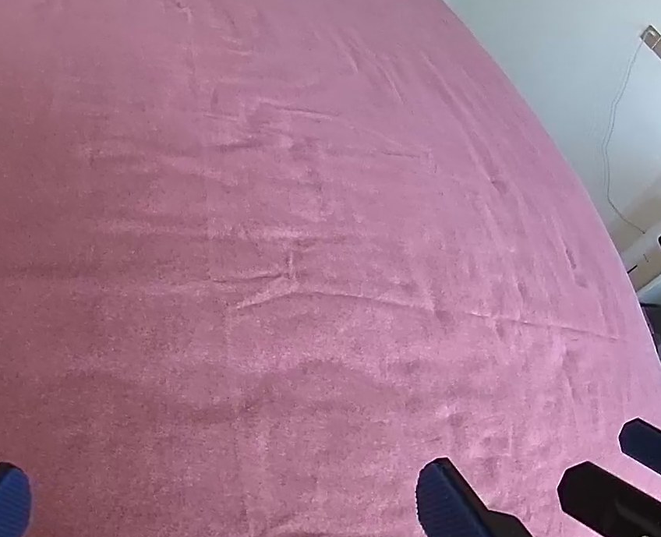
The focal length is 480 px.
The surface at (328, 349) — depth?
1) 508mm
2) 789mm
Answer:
1
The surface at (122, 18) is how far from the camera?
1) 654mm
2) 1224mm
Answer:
1
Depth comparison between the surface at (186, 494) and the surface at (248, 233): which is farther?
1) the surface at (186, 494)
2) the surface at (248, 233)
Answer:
2
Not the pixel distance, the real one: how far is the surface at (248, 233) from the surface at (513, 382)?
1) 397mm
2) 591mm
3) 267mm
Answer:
1
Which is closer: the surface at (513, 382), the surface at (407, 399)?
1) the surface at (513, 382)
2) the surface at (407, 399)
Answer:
2
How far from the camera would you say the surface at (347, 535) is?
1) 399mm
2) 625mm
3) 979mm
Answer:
1
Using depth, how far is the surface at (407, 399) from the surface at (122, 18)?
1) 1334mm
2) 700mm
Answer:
2
